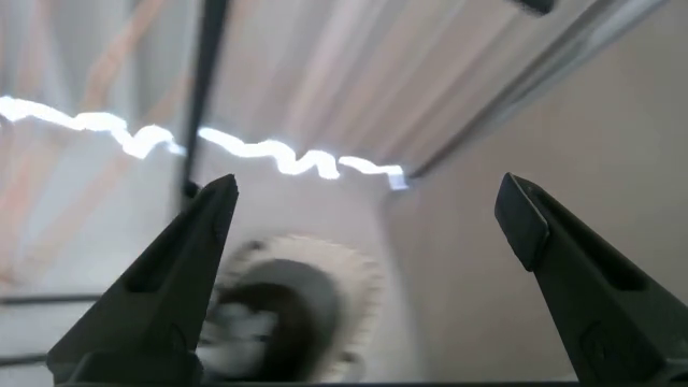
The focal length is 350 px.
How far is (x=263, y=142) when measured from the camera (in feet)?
4.61

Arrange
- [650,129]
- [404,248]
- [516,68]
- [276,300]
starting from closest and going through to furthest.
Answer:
[650,129] → [276,300] → [516,68] → [404,248]

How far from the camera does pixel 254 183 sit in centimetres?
134.5

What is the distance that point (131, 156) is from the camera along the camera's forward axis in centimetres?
118.6

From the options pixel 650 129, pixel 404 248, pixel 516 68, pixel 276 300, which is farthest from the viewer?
pixel 404 248

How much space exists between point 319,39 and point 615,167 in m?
0.87

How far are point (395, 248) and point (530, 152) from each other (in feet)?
2.17

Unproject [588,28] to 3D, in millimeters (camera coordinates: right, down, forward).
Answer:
(749, -498, 1027)

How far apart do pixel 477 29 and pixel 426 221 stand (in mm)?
691

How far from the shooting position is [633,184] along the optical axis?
0.82m

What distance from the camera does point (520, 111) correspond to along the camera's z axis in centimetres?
108.3

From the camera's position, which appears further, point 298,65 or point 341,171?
point 341,171

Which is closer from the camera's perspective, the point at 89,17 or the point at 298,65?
the point at 89,17

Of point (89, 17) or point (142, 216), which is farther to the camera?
point (142, 216)

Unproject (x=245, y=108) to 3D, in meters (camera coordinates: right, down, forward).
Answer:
(-0.333, -0.301, 1.221)

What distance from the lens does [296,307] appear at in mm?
1064

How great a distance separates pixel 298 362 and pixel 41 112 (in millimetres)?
1143

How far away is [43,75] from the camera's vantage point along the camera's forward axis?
100.2 cm

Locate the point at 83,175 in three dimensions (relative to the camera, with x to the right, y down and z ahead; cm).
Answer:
(-81.4, -5.6, 108.7)

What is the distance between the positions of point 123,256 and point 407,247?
100.3 centimetres

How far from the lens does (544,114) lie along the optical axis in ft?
3.35

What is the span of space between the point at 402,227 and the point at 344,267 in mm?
607

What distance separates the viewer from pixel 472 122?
144.7cm
